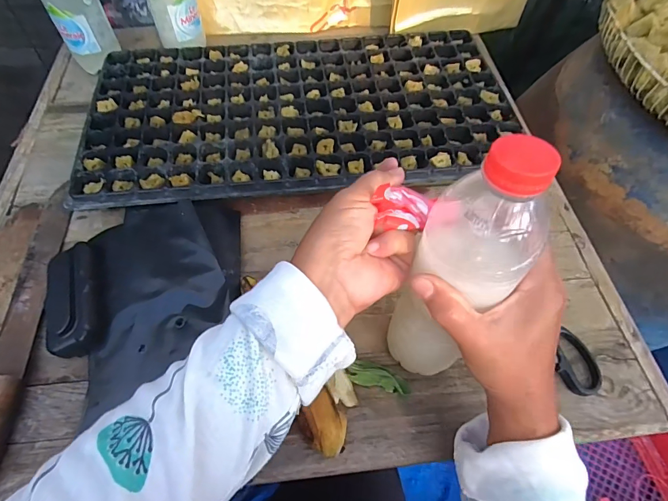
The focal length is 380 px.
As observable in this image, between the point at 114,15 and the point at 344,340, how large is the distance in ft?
2.350

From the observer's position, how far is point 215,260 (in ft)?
1.195

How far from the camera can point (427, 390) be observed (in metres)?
0.346

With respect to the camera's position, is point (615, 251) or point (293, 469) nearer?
point (293, 469)

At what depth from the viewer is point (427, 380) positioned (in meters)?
0.350

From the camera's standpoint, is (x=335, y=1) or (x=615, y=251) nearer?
(x=615, y=251)

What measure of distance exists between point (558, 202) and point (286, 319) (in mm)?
404

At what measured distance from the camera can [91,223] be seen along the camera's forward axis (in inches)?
16.07

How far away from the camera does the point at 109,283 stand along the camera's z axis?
1.162 feet

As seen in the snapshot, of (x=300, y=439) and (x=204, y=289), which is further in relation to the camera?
(x=204, y=289)

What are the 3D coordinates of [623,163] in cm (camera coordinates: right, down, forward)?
(34.7, -10.4, 48.0)

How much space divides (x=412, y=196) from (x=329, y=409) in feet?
0.588

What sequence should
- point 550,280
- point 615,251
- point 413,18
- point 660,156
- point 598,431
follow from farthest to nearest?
1. point 413,18
2. point 615,251
3. point 660,156
4. point 598,431
5. point 550,280

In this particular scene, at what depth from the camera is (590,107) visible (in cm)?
50.3

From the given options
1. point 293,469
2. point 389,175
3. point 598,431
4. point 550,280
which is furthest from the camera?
point 598,431

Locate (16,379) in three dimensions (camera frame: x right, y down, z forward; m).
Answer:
(-0.269, 0.109, 0.308)

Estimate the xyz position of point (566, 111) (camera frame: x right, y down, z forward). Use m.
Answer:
(0.310, -0.186, 0.530)

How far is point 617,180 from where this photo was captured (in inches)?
19.23

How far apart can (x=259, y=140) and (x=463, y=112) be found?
0.259 m

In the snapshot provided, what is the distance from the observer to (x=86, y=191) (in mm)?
394

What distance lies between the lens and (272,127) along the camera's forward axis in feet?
1.496

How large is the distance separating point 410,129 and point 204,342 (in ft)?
1.170

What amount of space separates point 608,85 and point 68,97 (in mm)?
719
